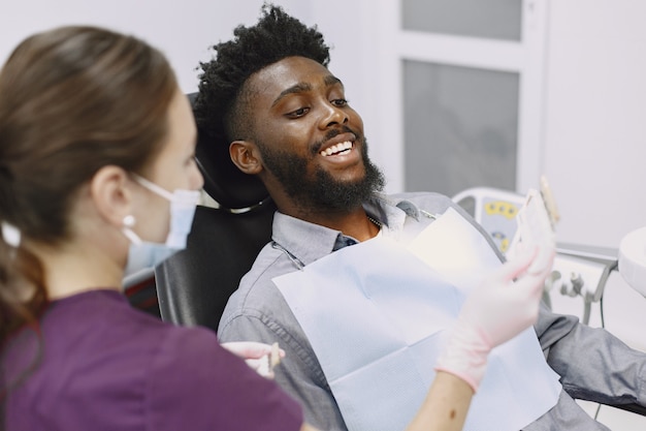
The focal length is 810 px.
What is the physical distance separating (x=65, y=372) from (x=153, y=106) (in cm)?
28

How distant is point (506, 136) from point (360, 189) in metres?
1.41

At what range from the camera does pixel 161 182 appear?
2.88 ft

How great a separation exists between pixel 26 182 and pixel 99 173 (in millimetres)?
72

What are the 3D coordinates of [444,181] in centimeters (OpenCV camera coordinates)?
(45, -13, 300)

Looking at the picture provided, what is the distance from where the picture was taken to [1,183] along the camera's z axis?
82 cm

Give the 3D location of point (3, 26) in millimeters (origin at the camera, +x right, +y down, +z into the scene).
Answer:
(-784, -464, 1984)

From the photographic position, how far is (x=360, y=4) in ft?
9.21

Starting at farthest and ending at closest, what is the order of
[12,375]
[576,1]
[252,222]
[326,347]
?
[576,1] > [252,222] > [326,347] > [12,375]

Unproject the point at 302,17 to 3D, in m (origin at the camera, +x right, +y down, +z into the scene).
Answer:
(-0.07, -0.70, 2.87)

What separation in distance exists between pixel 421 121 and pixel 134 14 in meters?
1.14

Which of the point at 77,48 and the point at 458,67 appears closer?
the point at 77,48

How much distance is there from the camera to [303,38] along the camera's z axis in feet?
5.20

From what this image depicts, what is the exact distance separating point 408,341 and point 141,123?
2.16 ft

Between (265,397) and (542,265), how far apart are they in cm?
41

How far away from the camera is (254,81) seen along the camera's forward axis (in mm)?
1511

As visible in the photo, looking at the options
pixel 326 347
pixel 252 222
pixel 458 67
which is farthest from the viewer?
pixel 458 67

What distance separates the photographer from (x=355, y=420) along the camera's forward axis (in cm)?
127

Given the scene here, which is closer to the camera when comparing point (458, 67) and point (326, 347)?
point (326, 347)

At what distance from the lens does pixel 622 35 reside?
7.35 feet

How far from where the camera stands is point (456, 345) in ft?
3.34

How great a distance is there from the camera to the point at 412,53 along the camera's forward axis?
2814 millimetres

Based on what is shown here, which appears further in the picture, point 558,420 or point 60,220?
point 558,420
